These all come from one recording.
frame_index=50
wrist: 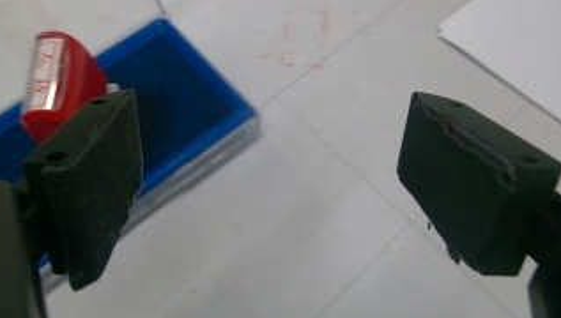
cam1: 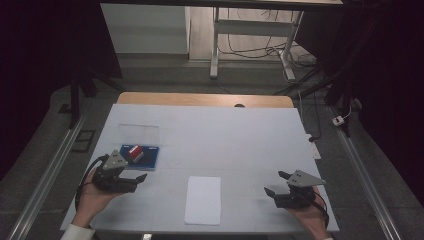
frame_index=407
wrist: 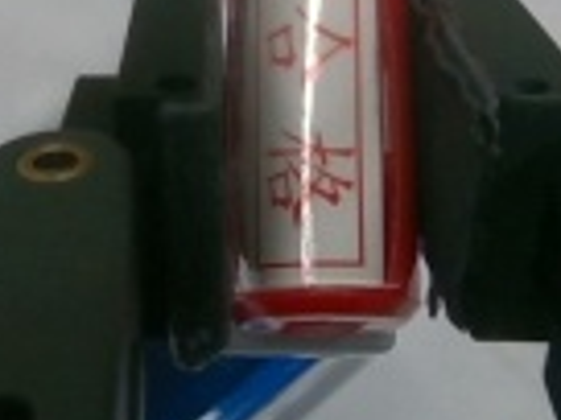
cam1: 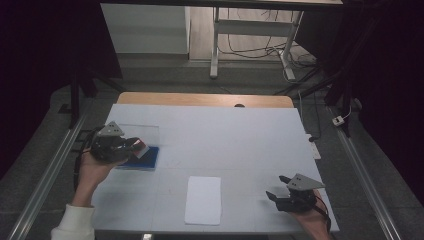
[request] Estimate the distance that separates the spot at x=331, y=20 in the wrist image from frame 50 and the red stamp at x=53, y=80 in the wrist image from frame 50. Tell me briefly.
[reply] Approximately 16.1 cm.
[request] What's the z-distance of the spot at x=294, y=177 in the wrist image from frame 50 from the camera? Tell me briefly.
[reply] Somewhere near 18.9 cm.
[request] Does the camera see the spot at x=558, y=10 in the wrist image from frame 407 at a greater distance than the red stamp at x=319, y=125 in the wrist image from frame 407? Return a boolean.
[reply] True
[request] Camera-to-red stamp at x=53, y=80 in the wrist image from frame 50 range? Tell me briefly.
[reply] It's 12.7 cm away.
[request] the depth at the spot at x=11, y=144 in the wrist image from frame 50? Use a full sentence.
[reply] The camera is 17.7 cm from the spot at x=11, y=144 in the wrist image from frame 50.
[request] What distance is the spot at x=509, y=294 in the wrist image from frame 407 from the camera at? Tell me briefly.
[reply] It's about 9.2 cm away.
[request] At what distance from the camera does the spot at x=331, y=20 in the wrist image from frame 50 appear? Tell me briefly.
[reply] 23.1 cm or so.
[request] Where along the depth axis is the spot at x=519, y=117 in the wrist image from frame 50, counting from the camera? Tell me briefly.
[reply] That's 20.5 cm.
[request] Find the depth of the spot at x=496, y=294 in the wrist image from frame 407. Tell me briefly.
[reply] 9.2 cm or so.
